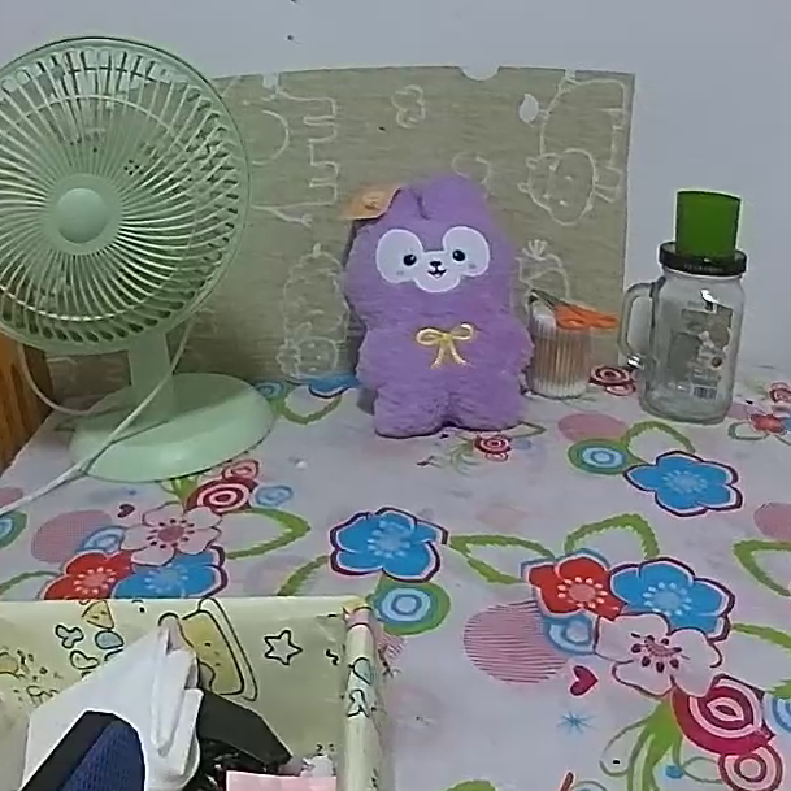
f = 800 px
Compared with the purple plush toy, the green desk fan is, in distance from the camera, closer.
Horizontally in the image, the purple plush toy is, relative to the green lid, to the left.
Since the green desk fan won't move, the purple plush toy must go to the left in the image to meet it.
